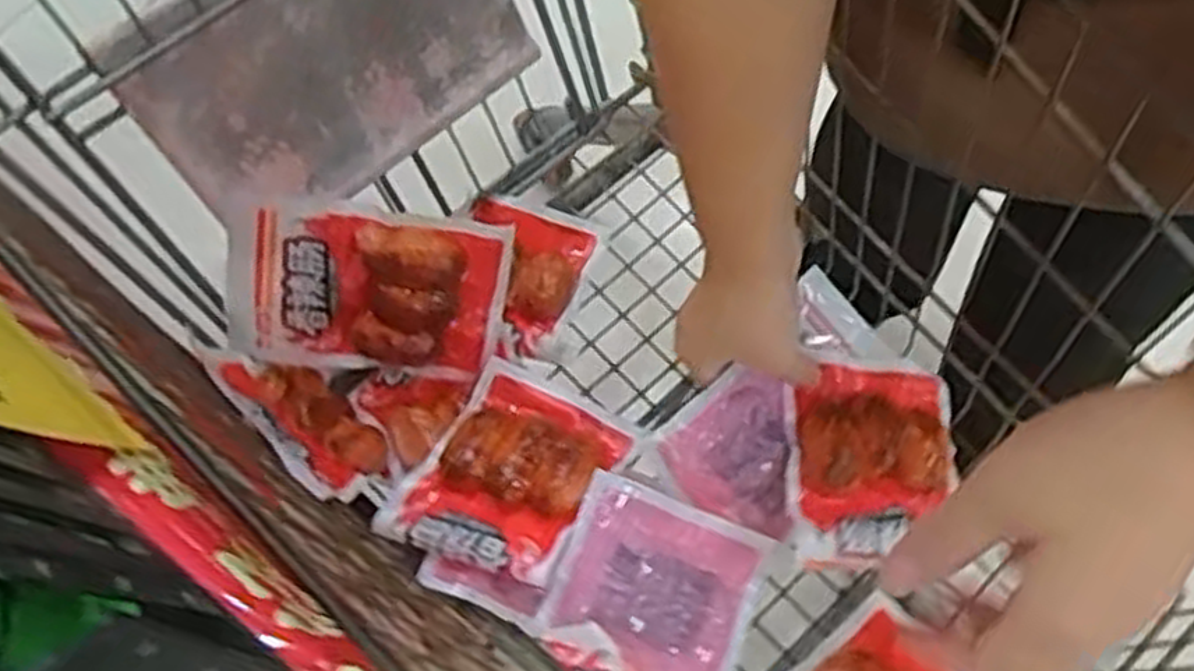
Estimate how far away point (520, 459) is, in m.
0.596
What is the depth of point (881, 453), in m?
0.586
